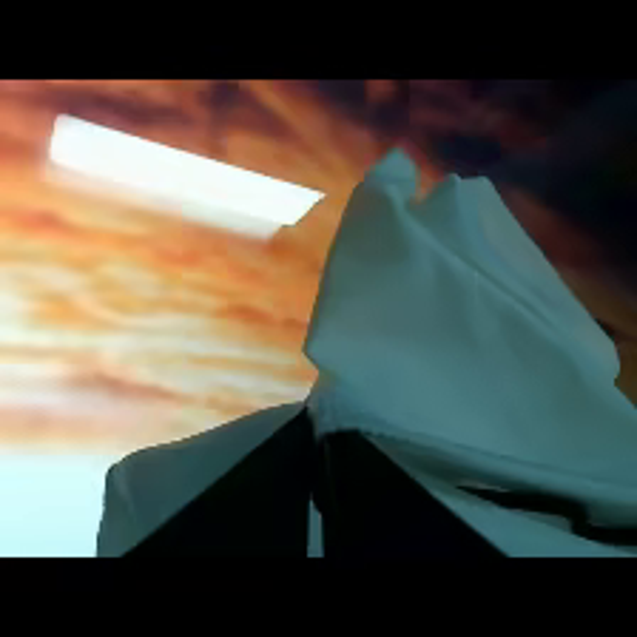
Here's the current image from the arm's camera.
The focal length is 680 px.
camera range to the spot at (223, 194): 42.2 centimeters
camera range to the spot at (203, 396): 41.1 centimeters
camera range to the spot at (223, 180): 42.2 centimeters
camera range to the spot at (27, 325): 36.6 centimeters
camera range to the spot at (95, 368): 38.2 centimeters
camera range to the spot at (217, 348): 41.6 centimeters
